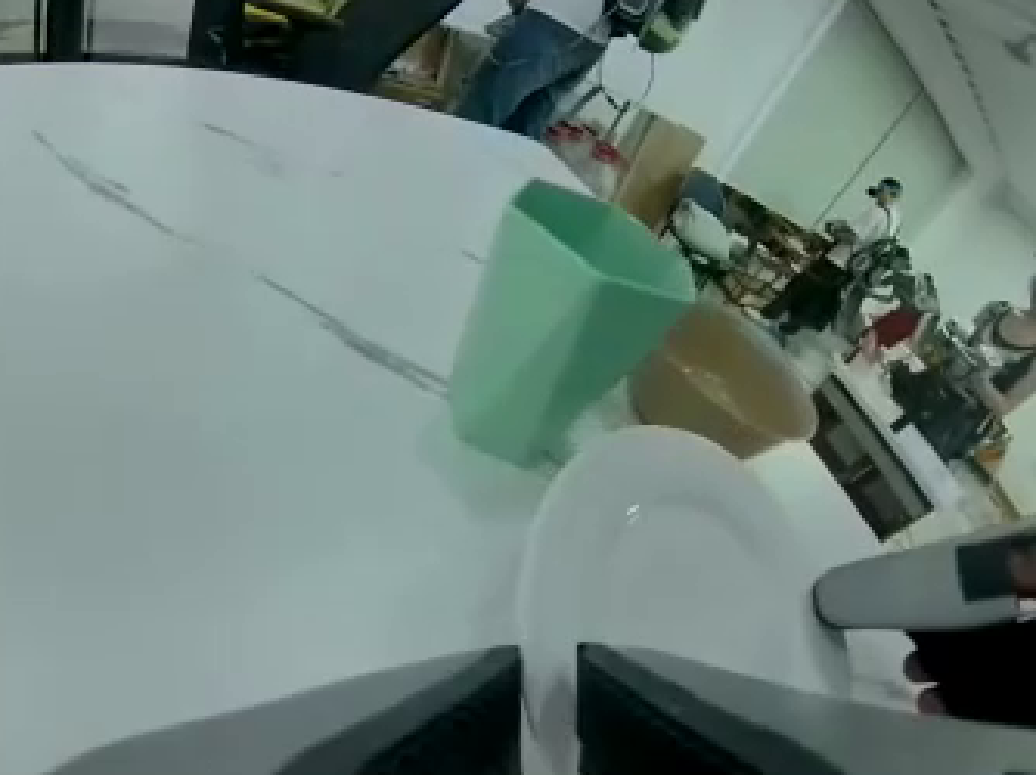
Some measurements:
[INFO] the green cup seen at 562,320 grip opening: 6 centimetres
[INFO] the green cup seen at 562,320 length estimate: 11 centimetres
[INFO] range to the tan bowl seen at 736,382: 28 centimetres
